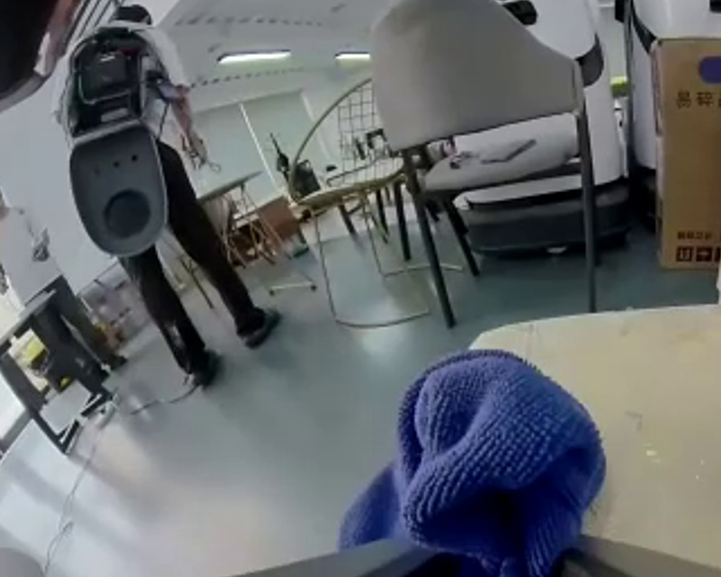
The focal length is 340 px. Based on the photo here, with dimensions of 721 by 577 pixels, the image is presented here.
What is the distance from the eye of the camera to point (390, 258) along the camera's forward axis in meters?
1.863

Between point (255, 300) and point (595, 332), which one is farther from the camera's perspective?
point (255, 300)

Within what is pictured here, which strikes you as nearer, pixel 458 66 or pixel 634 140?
pixel 458 66

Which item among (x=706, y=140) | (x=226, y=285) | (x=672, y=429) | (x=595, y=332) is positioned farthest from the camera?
(x=226, y=285)

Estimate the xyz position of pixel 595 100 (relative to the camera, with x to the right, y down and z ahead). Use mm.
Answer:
(691, -661, 894)

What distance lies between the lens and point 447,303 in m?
1.021

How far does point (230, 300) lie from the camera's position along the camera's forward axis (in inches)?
66.70

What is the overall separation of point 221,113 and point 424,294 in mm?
6040

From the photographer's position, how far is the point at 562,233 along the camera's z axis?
41.60 inches

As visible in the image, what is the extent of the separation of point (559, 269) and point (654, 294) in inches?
14.35

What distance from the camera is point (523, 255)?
1250 millimetres

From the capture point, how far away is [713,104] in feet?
1.733

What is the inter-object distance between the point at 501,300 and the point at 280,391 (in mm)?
795

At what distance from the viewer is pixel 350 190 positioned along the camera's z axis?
1138mm

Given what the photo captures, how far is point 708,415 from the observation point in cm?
8.4

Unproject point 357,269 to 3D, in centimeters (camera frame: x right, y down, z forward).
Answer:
(-2.0, -10.4, 194.1)

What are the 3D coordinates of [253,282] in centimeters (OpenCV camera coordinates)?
(-81.0, -5.3, 275.5)

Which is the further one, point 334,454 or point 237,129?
point 237,129

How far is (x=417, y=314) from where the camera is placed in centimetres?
119.2

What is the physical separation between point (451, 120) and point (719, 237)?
84.1cm

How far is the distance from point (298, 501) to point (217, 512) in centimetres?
27.4

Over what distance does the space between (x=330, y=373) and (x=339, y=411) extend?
207 millimetres

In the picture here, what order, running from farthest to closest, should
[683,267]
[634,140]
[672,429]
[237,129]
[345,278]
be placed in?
[237,129], [345,278], [634,140], [683,267], [672,429]
